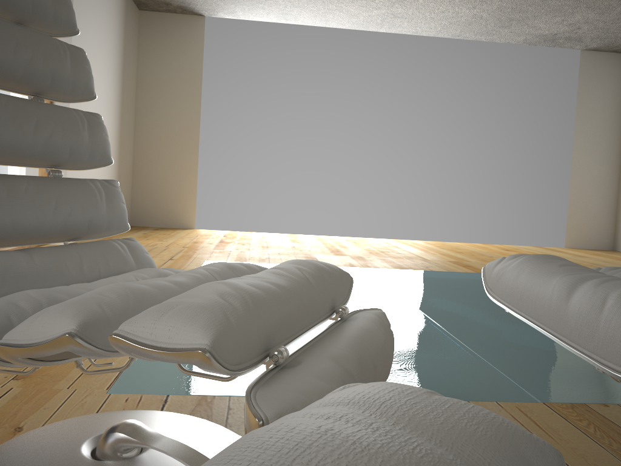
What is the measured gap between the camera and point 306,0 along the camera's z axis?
547 centimetres

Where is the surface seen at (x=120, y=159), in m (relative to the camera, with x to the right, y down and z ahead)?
(-1.99, -0.60, 5.64)

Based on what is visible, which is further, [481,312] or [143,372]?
[481,312]

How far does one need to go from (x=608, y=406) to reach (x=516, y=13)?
16.4 ft

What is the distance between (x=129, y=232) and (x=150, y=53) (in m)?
2.15

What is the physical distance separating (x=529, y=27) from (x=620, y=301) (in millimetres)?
6078

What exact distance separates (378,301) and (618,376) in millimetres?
2107

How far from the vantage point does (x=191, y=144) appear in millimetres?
6221

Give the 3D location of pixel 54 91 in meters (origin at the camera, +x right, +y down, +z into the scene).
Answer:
(-0.55, -0.27, 1.16)

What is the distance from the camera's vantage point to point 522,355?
1839 millimetres

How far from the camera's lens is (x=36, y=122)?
40.1 inches

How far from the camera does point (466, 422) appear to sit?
0.72 feet

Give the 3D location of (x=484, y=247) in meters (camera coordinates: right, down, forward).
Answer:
(1.99, 0.35, 6.14)

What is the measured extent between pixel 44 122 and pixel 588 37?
653cm

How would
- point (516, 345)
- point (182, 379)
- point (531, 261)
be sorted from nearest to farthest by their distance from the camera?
point (531, 261), point (182, 379), point (516, 345)

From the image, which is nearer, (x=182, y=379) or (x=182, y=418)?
(x=182, y=418)

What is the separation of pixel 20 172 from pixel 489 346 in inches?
126

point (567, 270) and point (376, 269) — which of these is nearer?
point (567, 270)

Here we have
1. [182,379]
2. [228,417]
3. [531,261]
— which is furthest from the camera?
[182,379]

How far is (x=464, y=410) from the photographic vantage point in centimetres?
24

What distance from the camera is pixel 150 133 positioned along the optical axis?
6.17 metres

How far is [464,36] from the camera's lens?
6.33m

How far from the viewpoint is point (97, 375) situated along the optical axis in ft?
4.67
